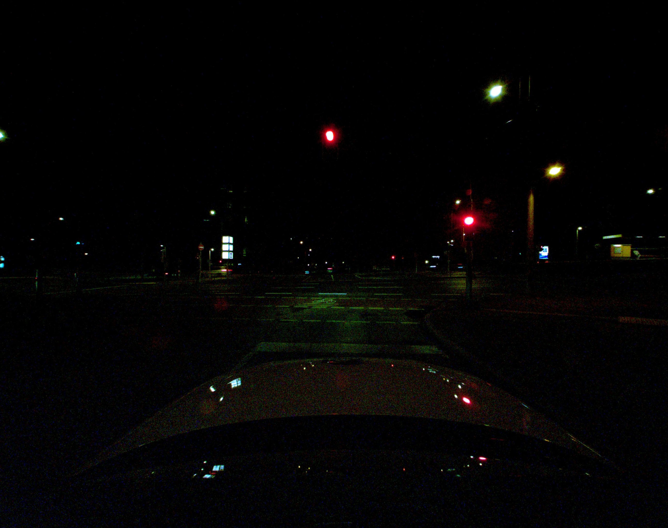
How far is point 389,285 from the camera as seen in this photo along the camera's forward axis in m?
18.2

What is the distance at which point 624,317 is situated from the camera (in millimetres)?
6115

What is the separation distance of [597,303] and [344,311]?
8415 millimetres

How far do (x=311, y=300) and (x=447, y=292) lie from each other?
7.75 meters

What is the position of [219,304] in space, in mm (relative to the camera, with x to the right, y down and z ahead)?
(-4754, 1640, 9979)

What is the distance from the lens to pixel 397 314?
25.7ft

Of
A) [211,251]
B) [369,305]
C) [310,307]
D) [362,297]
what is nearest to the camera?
[310,307]

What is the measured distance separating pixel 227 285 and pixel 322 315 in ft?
51.7

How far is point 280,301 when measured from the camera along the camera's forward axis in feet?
35.3

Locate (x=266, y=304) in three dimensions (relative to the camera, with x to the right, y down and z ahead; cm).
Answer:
(-283, 163, 976)

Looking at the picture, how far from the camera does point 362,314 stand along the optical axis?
7876mm

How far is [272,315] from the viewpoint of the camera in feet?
24.8

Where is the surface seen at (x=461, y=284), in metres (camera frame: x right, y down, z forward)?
(8.65, 1.53, 17.66)

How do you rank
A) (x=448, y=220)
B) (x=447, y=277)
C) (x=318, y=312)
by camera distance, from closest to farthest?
(x=318, y=312), (x=447, y=277), (x=448, y=220)

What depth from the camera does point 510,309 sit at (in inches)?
315

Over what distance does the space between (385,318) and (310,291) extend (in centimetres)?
775

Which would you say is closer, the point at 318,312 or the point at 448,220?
the point at 318,312

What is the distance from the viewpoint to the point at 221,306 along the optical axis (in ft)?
30.8

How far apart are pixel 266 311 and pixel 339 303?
9.68 ft

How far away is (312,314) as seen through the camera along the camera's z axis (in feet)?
25.9

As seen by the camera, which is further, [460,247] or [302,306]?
[460,247]

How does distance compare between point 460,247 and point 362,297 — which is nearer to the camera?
point 362,297

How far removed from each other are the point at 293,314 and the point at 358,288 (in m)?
8.49
